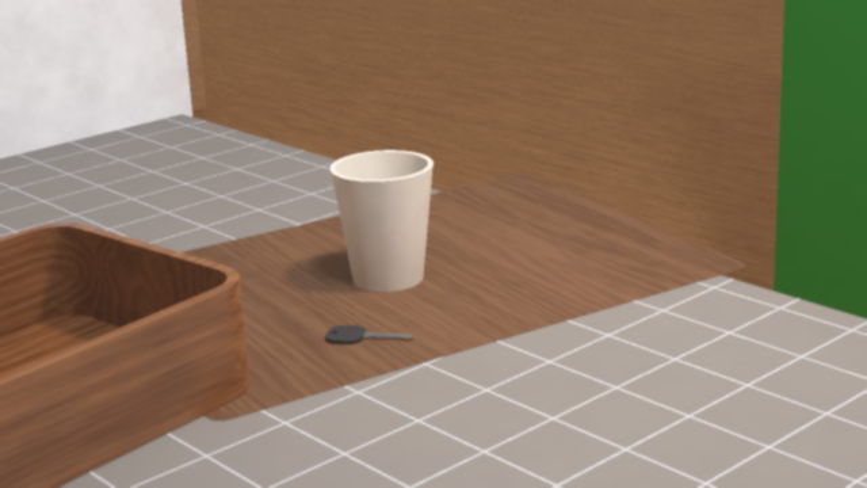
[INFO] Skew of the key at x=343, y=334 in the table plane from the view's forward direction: 77°
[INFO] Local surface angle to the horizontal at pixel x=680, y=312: 0°
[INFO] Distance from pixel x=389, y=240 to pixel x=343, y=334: 8.7 centimeters
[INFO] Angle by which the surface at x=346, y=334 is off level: 1°
